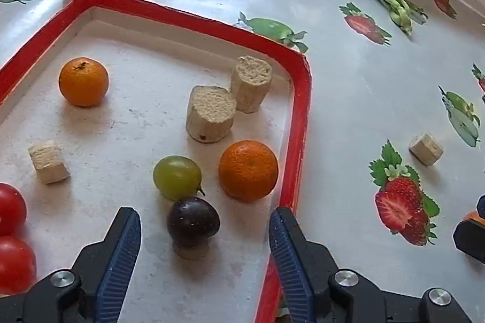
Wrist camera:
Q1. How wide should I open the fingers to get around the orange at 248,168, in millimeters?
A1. roughly 35 mm

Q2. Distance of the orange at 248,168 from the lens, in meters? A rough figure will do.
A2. roughly 0.18 m

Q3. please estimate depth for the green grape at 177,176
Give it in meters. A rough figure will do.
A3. roughly 0.18 m

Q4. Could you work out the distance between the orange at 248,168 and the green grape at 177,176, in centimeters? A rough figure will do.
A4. roughly 4 cm

